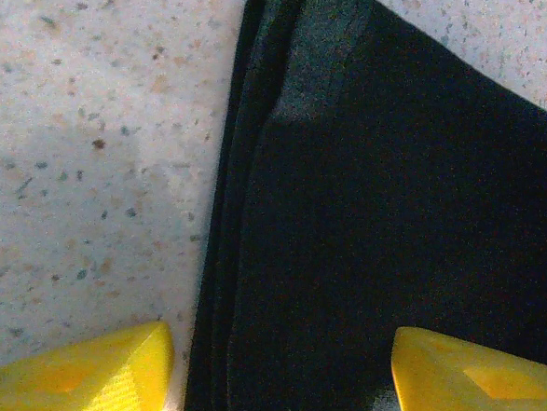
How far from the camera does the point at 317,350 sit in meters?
0.106

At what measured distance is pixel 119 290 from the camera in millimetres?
88

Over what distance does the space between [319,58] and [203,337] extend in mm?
83

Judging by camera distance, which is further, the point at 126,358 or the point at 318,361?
the point at 318,361

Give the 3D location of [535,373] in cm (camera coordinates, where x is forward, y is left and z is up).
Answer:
(6.5, -4.8, -3.1)

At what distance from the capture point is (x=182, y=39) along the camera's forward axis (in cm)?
9.1

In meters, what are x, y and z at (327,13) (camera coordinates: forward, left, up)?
(0.105, -0.016, 0.055)

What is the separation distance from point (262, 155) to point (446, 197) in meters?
0.075

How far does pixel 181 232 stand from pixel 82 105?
3.7cm

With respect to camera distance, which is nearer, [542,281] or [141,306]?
[141,306]

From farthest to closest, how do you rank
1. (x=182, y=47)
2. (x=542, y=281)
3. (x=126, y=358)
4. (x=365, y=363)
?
(x=542, y=281), (x=365, y=363), (x=182, y=47), (x=126, y=358)

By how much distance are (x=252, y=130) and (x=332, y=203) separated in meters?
0.032

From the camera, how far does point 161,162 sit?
90mm

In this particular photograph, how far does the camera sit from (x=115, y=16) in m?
0.083

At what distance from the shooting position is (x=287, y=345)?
101mm

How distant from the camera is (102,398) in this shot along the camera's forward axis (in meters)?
0.061

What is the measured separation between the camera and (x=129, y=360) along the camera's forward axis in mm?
71

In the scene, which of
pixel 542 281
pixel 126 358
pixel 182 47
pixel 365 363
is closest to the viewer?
pixel 126 358

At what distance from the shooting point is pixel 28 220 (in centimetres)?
7.8

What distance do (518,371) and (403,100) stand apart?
0.084 m

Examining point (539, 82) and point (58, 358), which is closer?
point (58, 358)

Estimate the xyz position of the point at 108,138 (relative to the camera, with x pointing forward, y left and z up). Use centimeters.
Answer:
(8.4, 3.8, 1.6)

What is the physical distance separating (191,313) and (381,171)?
0.072 metres
